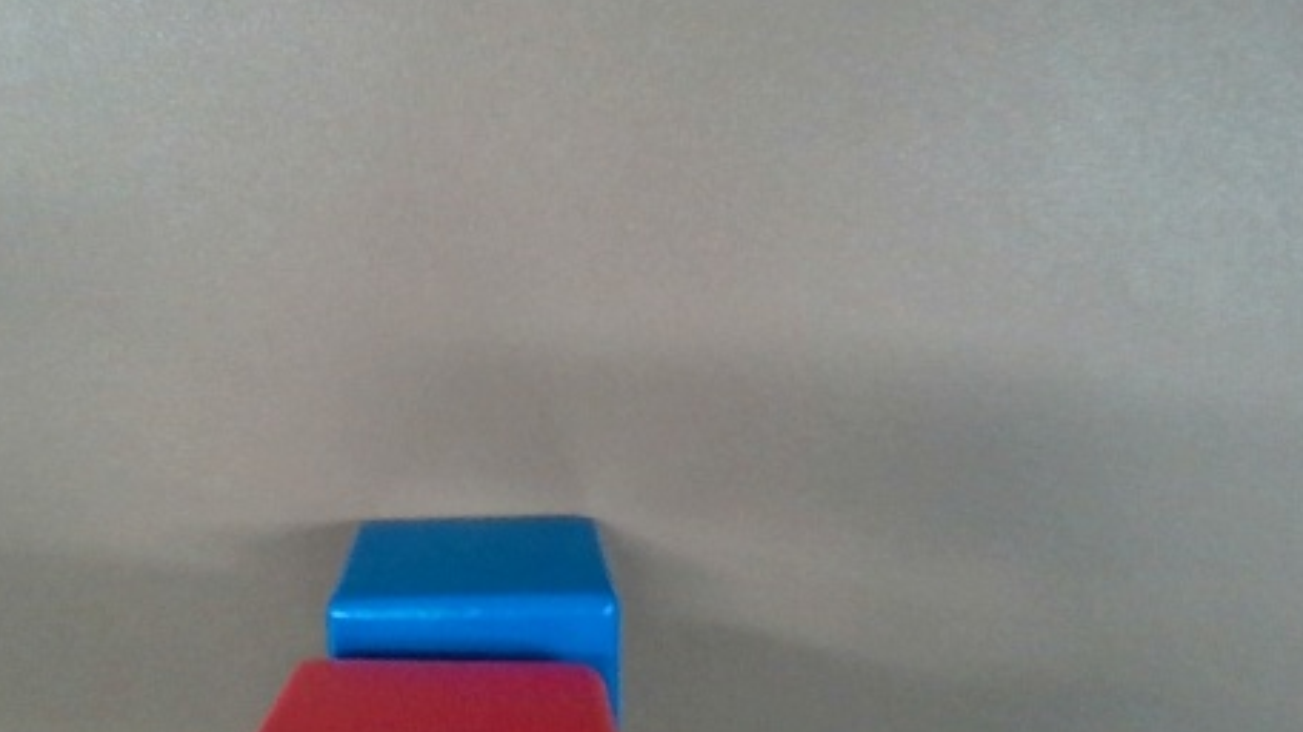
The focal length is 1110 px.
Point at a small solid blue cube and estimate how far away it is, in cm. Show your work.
Position in the image: (481, 584)
Edge pixels: (346, 566), (619, 616)
Span in the image = √((619 - 346)² + (616 - 566)²) = 278 px
True span ≈ 5.0 cm
Distance from the camera = focal length · true span / span in the image = 1110 · 5.0 / 278 = 20.0 cm
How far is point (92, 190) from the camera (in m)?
0.213
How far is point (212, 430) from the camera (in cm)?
22.2
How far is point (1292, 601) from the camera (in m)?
0.234
